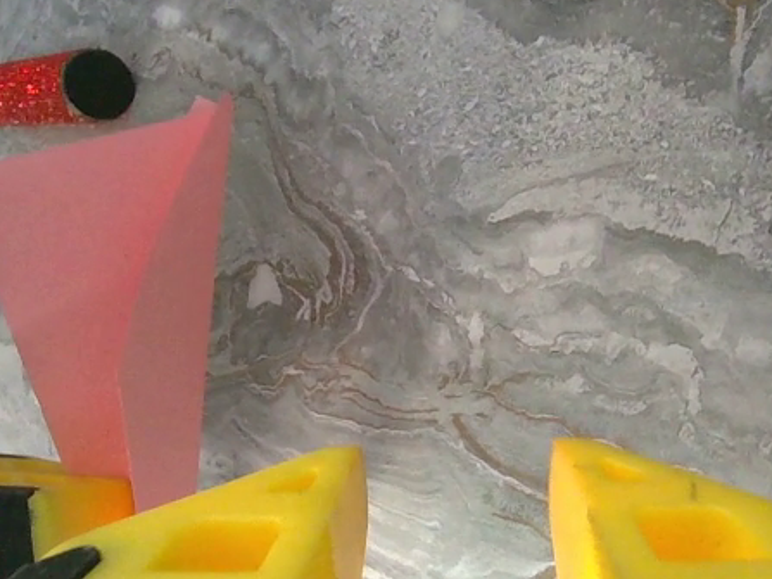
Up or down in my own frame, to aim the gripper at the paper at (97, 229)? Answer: down
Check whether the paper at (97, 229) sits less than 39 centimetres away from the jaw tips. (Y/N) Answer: Y
